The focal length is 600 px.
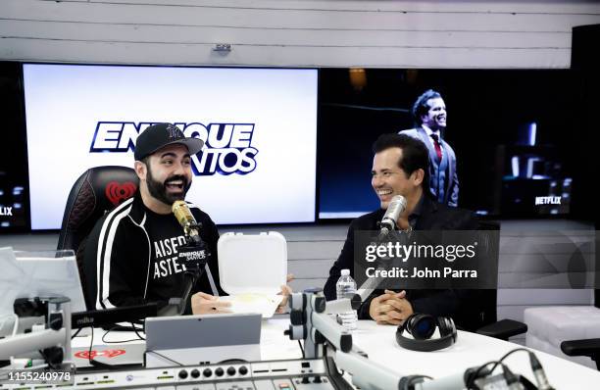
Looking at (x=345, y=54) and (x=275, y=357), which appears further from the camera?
(x=345, y=54)

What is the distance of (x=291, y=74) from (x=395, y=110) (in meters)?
0.80

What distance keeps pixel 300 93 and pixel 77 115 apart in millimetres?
1526

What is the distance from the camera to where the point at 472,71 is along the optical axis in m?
4.37

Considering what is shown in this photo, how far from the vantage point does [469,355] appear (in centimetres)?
212

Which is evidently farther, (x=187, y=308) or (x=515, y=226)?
(x=515, y=226)

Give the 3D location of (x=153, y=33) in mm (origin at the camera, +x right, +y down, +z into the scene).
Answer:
(-1023, -1126, 4160)

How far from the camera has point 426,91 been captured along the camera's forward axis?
4344mm

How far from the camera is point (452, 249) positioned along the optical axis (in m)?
3.04

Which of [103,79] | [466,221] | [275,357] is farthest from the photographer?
[103,79]

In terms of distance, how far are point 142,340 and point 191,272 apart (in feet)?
1.06

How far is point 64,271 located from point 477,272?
81.7 inches

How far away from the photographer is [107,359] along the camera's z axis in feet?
6.68

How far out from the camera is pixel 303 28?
4.32 meters

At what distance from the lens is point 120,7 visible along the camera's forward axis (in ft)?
13.5

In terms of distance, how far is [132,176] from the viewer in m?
2.95

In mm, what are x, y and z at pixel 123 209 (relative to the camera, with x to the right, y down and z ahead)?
(-837, 67, 2820)

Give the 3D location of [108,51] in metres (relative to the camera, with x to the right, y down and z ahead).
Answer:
(-1.32, -0.99, 4.12)

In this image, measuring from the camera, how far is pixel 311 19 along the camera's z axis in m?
4.32

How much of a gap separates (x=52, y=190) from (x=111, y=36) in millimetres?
1128

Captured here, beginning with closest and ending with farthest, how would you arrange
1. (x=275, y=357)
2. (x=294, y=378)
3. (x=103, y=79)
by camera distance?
(x=294, y=378), (x=275, y=357), (x=103, y=79)

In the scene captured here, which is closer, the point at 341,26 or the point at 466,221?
the point at 466,221

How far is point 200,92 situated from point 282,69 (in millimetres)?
601
